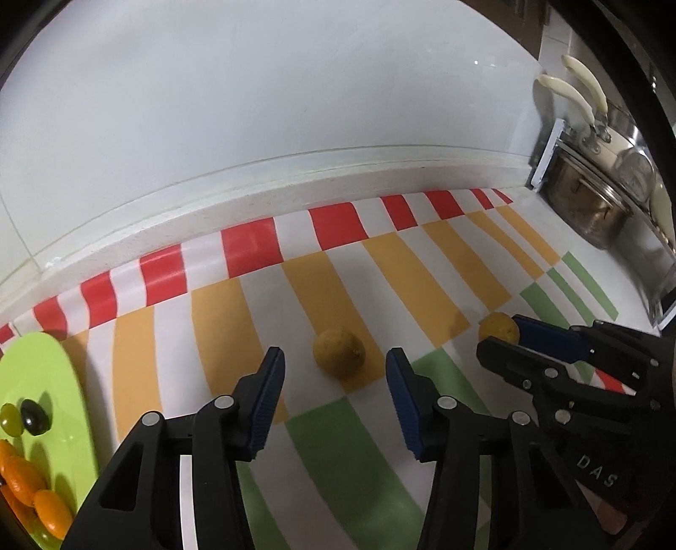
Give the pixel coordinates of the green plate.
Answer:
(51,381)

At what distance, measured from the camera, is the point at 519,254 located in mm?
229

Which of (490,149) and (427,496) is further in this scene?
(490,149)

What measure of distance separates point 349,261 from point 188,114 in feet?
0.53

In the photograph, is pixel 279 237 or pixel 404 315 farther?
pixel 279 237

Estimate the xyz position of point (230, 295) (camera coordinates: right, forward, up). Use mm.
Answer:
(-72, 168, -5)

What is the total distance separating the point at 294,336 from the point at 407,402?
86 millimetres

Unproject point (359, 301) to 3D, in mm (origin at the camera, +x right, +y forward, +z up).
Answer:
(16, 174, -9)

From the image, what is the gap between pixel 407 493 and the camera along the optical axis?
3.81 inches

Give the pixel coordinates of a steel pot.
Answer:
[592,203]

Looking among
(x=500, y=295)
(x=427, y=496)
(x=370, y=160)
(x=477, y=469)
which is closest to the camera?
(x=477, y=469)

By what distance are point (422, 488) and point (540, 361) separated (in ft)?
0.28

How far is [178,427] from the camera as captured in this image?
66 millimetres

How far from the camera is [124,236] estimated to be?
14.3cm

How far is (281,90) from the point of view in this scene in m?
0.14

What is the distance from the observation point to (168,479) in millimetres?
48

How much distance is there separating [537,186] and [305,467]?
0.56 metres

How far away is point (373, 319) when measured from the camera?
0.541ft

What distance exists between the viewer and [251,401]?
0.258 feet
